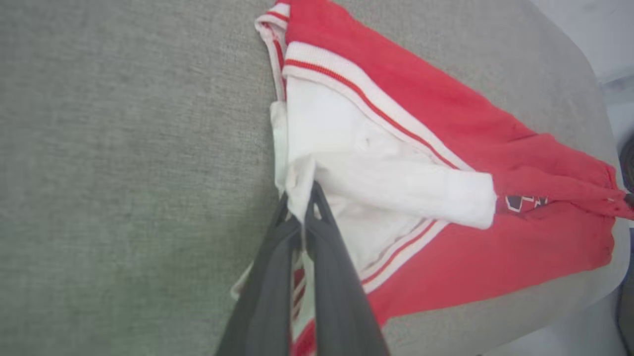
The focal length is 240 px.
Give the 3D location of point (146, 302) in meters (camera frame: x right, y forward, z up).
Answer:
(-0.072, 0.100, -0.057)

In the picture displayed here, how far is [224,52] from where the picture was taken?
4.86 inches

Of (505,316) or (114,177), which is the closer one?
(114,177)

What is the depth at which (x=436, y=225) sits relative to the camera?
0.16m

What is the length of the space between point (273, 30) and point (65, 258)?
0.461ft

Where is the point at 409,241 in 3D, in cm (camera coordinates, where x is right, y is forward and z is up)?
(5.8, 14.8, -4.4)

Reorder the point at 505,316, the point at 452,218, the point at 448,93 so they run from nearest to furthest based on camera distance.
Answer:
the point at 452,218 < the point at 448,93 < the point at 505,316

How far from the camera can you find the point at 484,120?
0.622 ft

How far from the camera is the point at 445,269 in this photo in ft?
0.56

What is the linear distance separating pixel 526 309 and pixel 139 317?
316 millimetres

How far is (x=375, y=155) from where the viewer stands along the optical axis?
0.14 m

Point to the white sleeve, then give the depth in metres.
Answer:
[347, 162], 0.117 metres

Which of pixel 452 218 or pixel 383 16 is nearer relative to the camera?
pixel 452 218

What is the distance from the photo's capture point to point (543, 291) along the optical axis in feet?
0.78

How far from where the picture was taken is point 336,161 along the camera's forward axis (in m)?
0.12

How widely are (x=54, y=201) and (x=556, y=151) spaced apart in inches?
14.29

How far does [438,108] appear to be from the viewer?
0.17 meters

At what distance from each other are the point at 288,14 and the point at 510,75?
9.33 inches
